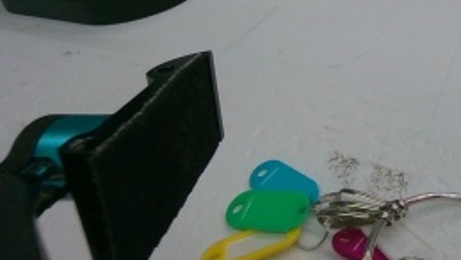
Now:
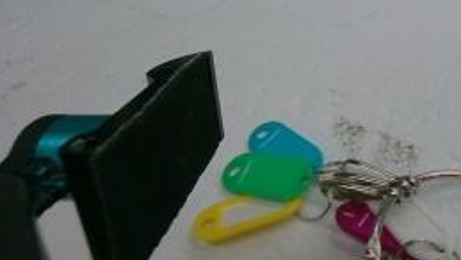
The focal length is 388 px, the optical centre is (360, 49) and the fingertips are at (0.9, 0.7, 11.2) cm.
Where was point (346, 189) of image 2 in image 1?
[341, 217]
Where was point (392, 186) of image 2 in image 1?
[383, 209]
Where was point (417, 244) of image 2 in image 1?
out of view
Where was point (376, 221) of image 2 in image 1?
[369, 242]
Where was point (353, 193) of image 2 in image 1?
[348, 220]
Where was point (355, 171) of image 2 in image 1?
[349, 199]
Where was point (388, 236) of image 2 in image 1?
[380, 256]
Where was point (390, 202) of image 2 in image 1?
[381, 224]
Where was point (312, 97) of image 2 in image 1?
[308, 135]
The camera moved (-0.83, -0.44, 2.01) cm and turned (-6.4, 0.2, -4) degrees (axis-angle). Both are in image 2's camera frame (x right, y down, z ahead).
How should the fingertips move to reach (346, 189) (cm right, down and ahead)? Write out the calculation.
Match in image 1: (341, 217)
Lens distortion: small
Without the rotation = (341, 217) rotated by (6.4, -0.2, 4) degrees = (331, 166)
Disparity in y = 166 - 189 = -23 px
Pixels from centre = 166 - 49 = 117 px
Depth = (focal length * move down - pixels from centre * move ahead) / disparity = (388 * (-0.44) - 117 * 2.01) / (-23) = (-170.72 - 235.17) / (-23) = -405.89 / (-23) = 17.6 cm
Right of the camera = (x - centre x) * depth / focal length = (346 - 360) * 17.6 / 388 = -0.6 cm
Down from the camera = (y - centre y) * depth / focal length = (189 - 49) * 17.6 / 388 = 6.4 cm
Offset = (right, down, depth) - fingertips = (-0.6, 6.4, 17.6) - (0.9, 0.7, 11.2) = (-1.5, 5.7, 6.4) cm
Between the fingers? no
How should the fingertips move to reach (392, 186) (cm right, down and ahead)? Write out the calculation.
Match in image 1: (383, 209)
Lens distortion: small
Without the rotation = (383, 209) rotated by (6.4, -0.2, 4) degrees = (371, 161)
Disparity in y = 161 - 186 = -25 px
Pixels from centre = 161 - 49 = 112 px
Depth = (focal length * move down - pixels from centre * move ahead) / disparity = (388 * (-0.44) - 112 * 2.01) / (-25) = (-170.72 - 225.12) / (-25) = -395.84 / (-25) = 15.8 cm
Right of the camera = (x - centre x) * depth / focal length = (392 - 360) * 15.8 / 388 = 1.3 cm
Down from the camera = (y - centre y) * depth / focal length = (186 - 49) * 15.8 / 388 = 5.6 cm
Offset = (right, down, depth) - fingertips = (1.3, 5.6, 15.8) - (0.9, 0.7, 11.2) = (0.4, 4.9, 4.6) cm
Between the fingers? no
